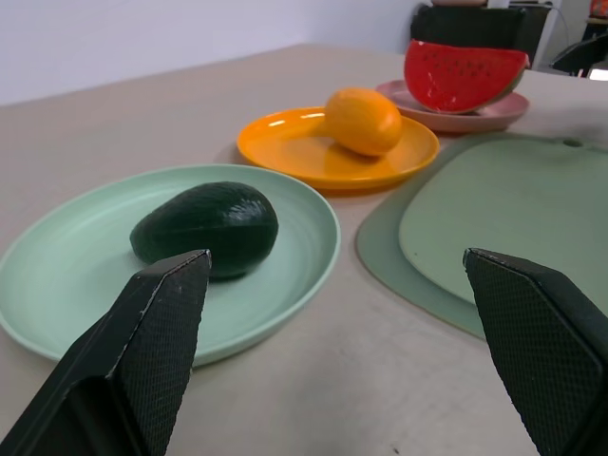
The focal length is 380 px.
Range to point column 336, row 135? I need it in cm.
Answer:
I'd estimate 35 cm.
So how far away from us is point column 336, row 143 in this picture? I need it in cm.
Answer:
Depth: 38 cm.
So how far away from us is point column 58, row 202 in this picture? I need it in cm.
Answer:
It's 29 cm away.
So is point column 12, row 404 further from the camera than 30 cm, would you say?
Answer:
No
